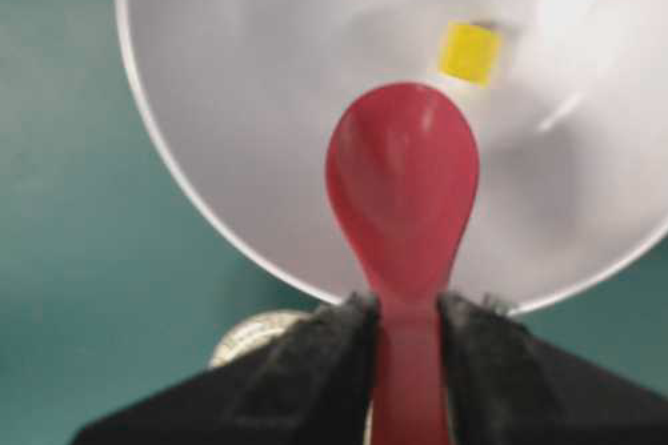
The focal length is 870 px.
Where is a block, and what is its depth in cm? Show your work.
Pixel: (470, 52)
Edge pixels: (462, 80), (477, 25)
Size in the image = sqrt((477 - 462)**2 + (80 - 25)**2) = 57 px
Physical size ~ 1.5 cm
Distance from the camera = focal length * physical size / size in the image = 870 * 1.5 / 57 = 22.9 cm
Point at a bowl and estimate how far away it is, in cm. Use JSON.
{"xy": [640, 115], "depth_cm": 22.0}
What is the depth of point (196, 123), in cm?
22.2
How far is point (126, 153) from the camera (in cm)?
28.9
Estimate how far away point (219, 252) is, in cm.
29.6
